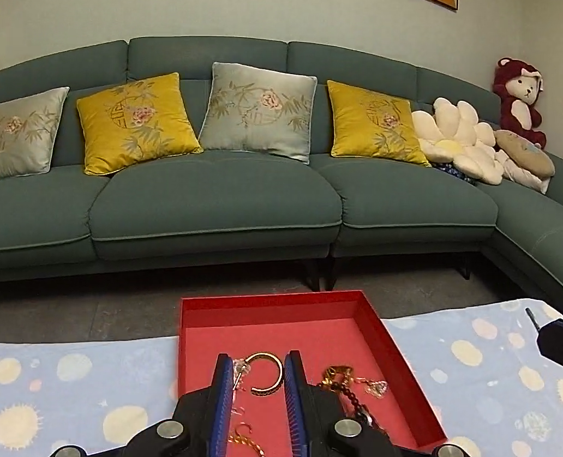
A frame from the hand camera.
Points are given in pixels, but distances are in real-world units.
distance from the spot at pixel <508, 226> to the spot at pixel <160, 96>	138.8 cm
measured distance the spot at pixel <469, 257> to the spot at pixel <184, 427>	157.5 cm
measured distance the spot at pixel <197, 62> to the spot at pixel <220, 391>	148.0 cm
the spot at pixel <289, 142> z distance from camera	123.6 cm
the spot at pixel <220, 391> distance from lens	8.9 cm
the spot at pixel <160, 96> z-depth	116.1 cm
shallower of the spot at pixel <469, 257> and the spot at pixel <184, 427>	the spot at pixel <184, 427>
